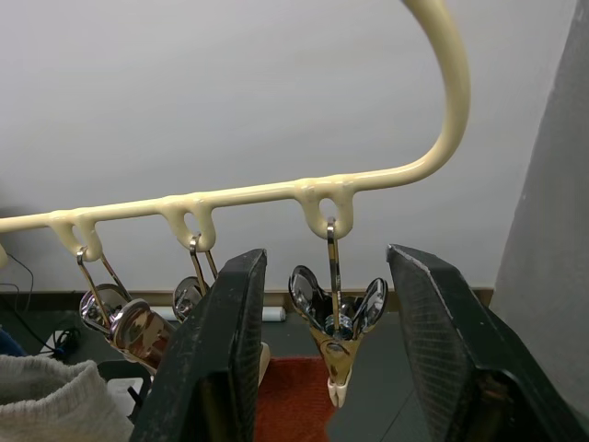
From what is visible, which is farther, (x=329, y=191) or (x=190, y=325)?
(x=329, y=191)

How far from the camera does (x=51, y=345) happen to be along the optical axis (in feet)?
3.613

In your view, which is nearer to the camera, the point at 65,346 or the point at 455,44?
the point at 455,44

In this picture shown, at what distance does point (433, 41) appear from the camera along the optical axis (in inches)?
3.15

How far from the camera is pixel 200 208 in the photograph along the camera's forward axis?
141 millimetres

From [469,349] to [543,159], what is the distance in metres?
0.847

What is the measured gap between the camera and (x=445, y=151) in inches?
4.38

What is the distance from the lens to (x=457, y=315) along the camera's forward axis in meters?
0.068

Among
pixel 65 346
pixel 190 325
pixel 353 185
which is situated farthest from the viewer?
pixel 65 346

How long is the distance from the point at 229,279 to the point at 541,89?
872 millimetres

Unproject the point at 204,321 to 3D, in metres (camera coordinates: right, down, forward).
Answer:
(-0.017, 0.020, 0.069)

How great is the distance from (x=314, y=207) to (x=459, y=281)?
53 millimetres

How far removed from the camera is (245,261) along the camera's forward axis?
92 mm

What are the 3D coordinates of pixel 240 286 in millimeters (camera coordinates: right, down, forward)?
(-12, 15, 77)

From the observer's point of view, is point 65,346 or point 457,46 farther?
point 65,346

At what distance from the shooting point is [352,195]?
110 mm

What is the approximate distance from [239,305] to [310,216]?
57mm

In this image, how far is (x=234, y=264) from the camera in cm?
8.8

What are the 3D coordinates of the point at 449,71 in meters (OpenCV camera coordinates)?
(0.036, -0.034, 0.082)

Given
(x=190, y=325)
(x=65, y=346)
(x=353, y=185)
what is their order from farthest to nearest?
(x=65, y=346) → (x=353, y=185) → (x=190, y=325)

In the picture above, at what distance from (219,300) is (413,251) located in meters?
0.059

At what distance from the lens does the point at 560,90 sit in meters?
0.662

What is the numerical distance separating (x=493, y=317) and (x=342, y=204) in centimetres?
5.6
